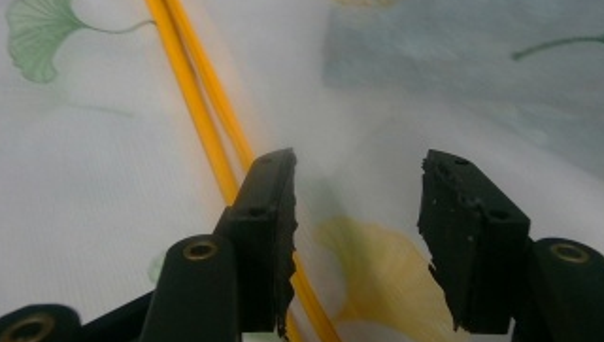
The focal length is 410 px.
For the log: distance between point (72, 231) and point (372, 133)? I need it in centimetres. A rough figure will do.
roughly 11 cm

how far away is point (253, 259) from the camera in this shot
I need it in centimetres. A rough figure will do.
7 cm from the camera.

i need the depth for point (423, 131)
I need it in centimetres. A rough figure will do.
Estimated at 15 cm.

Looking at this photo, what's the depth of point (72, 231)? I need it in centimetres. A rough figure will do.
Point (72, 231) sits about 14 cm away.

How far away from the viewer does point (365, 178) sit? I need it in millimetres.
Point (365, 178) sits about 145 mm away.

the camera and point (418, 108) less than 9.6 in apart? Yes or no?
Yes.

